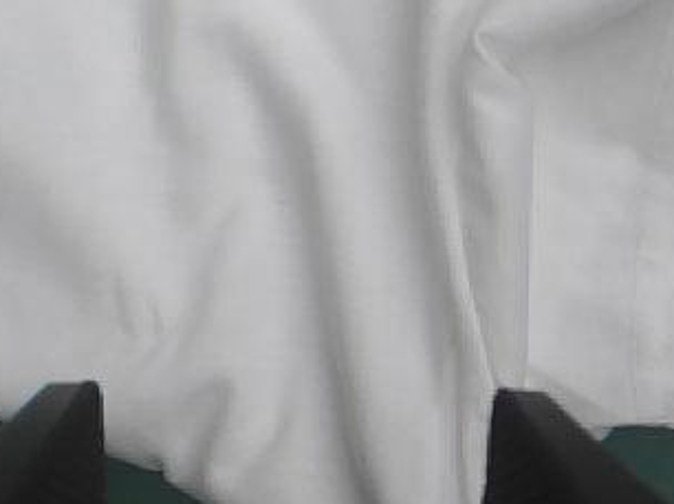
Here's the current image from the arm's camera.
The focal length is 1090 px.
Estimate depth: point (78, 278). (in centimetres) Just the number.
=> 28.6
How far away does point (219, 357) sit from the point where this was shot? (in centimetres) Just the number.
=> 28.0
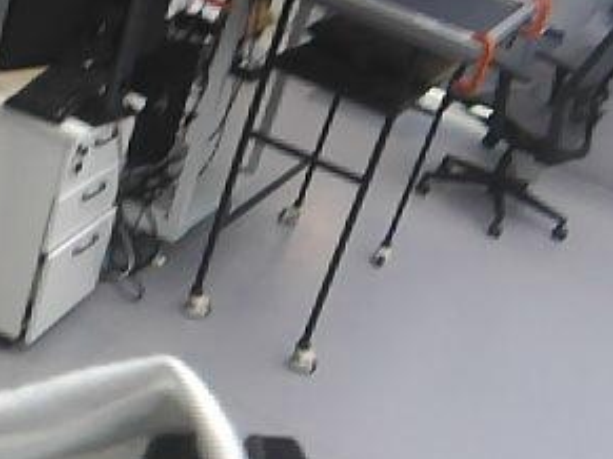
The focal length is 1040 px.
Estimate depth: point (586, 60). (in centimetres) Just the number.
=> 507.4
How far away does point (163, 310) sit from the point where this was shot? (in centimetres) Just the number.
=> 315.9
